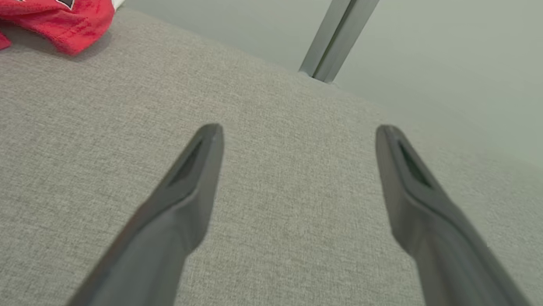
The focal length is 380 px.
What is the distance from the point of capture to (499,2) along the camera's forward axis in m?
0.656

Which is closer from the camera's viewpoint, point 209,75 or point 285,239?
point 285,239

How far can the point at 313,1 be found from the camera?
666 millimetres

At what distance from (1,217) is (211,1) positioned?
0.568 meters

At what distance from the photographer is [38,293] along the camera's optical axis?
0.585ft

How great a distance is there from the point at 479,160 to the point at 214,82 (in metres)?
0.336

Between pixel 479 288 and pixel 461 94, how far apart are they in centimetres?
82.4

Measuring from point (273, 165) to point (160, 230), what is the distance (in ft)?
0.720

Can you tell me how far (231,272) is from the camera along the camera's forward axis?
21.9 centimetres

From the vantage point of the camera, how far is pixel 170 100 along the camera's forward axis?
305 mm

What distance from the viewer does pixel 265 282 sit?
0.223 meters

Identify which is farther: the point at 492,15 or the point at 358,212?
the point at 492,15

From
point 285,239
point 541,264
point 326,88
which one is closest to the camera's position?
point 285,239

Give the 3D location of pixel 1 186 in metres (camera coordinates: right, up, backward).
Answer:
(-0.143, -0.018, -0.205)

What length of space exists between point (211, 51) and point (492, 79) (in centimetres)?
63.2

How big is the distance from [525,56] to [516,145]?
0.774 ft

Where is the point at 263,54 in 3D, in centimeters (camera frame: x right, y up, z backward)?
(-1.6, 19.6, -73.4)

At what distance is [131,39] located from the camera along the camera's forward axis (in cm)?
35.9

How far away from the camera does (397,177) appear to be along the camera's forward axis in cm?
8.7

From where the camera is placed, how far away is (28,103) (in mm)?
250

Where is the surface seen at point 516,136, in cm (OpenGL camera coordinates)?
(56.8, 3.7, -84.9)

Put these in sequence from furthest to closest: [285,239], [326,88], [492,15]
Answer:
[492,15] > [326,88] > [285,239]

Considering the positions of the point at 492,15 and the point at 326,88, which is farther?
the point at 492,15
